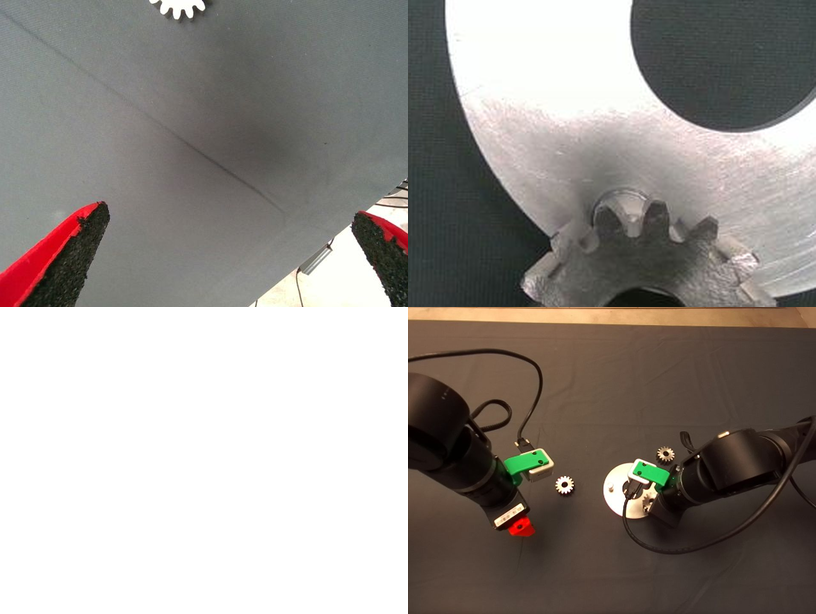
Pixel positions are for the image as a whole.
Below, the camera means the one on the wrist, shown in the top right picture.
[INFO] range the round silver disc near (x=563, y=46) to the point at (x=673, y=142): 3.4 centimeters
[INFO] Euclidean the point at (x=766, y=150)–the point at (x=687, y=152): 1.9 centimeters
[INFO] the round silver disc near (x=563, y=46) distance from viewpoint: 12.9 centimeters
[INFO] lens-to-point at (x=766, y=150) distance: 13.2 centimeters
[INFO] distance camera to the point at (x=454, y=247): 14.2 centimeters
[INFO] the point at (x=450, y=289) distance from viewpoint: 14.3 centimeters
